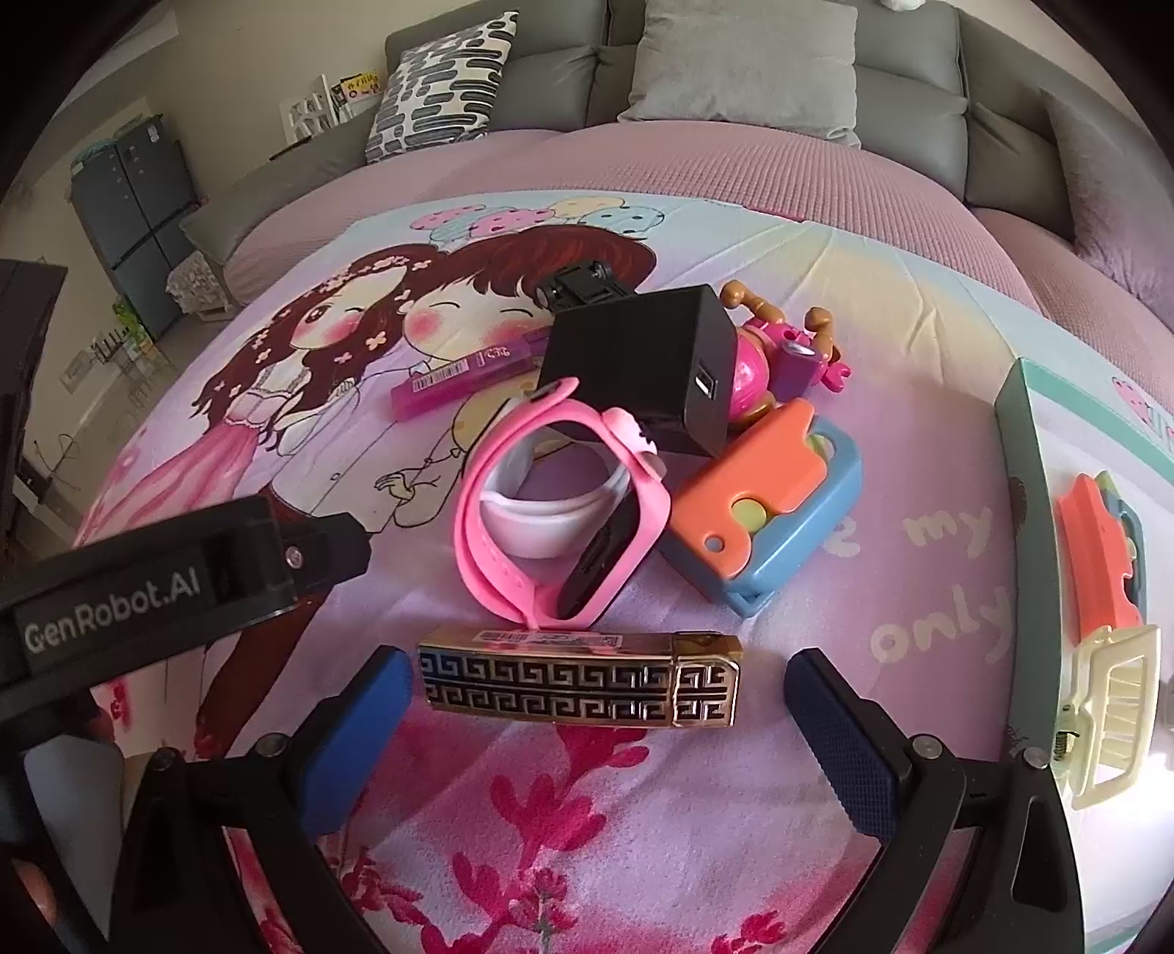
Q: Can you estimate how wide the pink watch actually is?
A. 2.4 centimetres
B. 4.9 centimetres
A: B.
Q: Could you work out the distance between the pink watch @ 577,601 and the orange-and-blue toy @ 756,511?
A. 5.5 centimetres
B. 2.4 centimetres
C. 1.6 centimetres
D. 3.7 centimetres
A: A.
